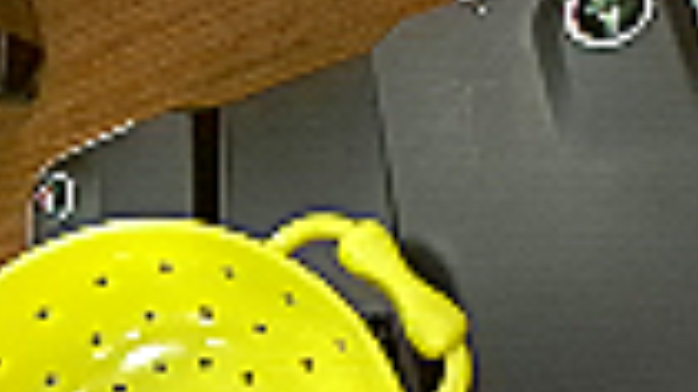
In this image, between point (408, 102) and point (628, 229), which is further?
point (408, 102)

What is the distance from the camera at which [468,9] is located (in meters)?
0.474

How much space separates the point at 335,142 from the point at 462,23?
0.498 feet

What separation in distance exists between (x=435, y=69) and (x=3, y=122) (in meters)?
0.805

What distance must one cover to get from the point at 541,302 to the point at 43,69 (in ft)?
2.978

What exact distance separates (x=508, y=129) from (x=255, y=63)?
1.566 ft

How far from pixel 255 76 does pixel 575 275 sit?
548mm

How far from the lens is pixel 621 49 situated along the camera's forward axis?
0.416 metres

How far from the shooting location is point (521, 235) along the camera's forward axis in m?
0.414

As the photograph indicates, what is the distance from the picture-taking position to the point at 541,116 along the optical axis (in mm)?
429

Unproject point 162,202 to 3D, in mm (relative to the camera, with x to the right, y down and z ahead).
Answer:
(-180, 7, 574)

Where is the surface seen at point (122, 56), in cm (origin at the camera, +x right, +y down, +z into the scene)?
(-34.7, -21.4, 91.9)

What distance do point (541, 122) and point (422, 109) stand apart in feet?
0.294

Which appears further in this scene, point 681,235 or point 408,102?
point 408,102

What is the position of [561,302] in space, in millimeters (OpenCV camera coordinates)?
(137, 69, 392)

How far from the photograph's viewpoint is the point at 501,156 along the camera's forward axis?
0.434 meters

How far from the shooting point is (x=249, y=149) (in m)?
0.608

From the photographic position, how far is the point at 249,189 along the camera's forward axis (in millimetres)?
588

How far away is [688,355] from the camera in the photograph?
352mm

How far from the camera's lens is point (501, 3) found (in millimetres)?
463

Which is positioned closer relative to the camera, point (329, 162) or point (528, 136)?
point (528, 136)
